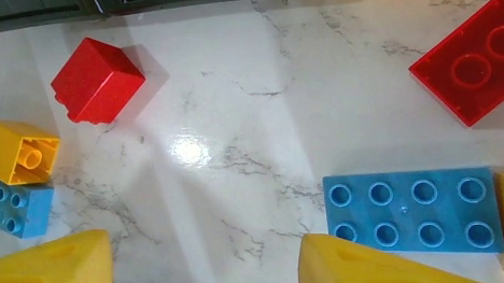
From which side of the photo should a sideways-moving cover start so that the flat red brick located at x=477, y=55 stays visible longer than the red cube located at x=98, y=80, left or right? -> left
If this picture were projected onto a translucent screen, which side would the flat red brick located at x=477, y=55 be on for someone watching from behind it: right or left? -> left
If you ran a tape measure from the lens to each object, which of the red cube located at x=98, y=80 or the flat red brick located at x=477, y=55 would give the larger reading? -> the red cube
If the long blue brick located at x=413, y=212 were slid left in the camera's view with the gripper held still, would the two get closer? -> yes
If I'm facing the camera, should I look to my right or left of the long blue brick located at x=413, y=212 to find the red cube located at x=98, y=80? -> right
Viewing this photo on a small screen that starts at the top and scrolls down, which of the long blue brick located at x=413, y=212 or the red cube located at x=98, y=80 comes into view first? -> the red cube
